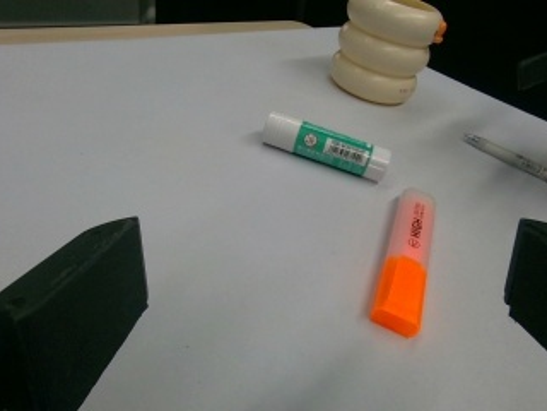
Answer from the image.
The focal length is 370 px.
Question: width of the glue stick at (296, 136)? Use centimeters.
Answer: 2.4 cm.

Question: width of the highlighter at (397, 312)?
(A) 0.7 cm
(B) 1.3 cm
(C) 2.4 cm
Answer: (C) 2.4 cm

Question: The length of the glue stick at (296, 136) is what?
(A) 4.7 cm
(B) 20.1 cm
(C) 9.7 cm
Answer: (C) 9.7 cm

